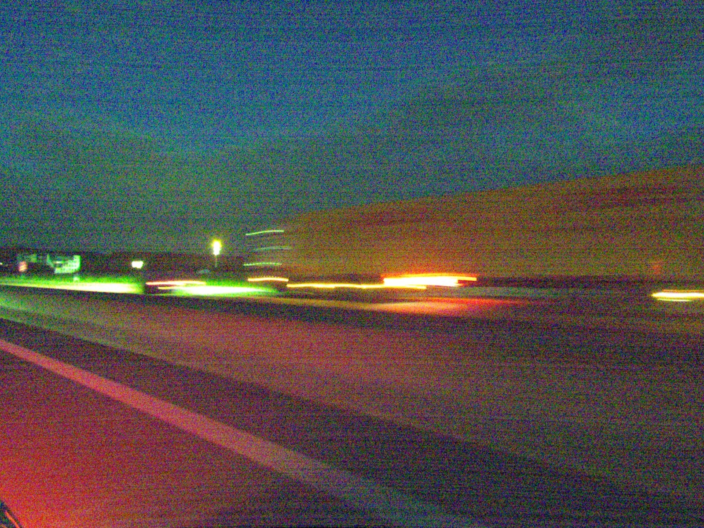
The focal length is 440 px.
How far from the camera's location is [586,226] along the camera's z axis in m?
13.6

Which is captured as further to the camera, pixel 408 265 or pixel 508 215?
pixel 408 265

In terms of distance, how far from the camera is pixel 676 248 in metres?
12.4

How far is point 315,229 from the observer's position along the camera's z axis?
20360 millimetres

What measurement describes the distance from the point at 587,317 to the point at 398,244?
22.8 ft

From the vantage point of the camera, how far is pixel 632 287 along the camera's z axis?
13.1 meters

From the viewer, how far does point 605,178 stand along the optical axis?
13300 mm

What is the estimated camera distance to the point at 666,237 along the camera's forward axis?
12.5 m

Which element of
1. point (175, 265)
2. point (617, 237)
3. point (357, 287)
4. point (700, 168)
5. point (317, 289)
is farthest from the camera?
point (175, 265)

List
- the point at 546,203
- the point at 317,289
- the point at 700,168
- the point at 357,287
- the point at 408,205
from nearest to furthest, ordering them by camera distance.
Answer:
1. the point at 700,168
2. the point at 546,203
3. the point at 408,205
4. the point at 357,287
5. the point at 317,289

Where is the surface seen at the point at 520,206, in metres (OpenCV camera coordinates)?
(5.47, -1.84, 14.75)

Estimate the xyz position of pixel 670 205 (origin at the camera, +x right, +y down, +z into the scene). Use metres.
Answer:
(8.50, -1.53, 12.42)

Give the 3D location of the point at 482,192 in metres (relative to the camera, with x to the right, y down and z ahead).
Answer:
(4.46, -2.41, 15.54)

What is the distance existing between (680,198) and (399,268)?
28.9ft

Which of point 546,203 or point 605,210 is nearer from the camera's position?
point 605,210

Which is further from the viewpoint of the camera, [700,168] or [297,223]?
[297,223]

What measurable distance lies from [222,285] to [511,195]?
1364 centimetres

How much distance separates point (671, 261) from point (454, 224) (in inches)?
247

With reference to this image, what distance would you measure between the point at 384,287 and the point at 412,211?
3.31 meters

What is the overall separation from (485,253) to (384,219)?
14.2 ft

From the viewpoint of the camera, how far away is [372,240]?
18330 millimetres

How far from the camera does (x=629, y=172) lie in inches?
508

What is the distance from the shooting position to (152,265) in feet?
213
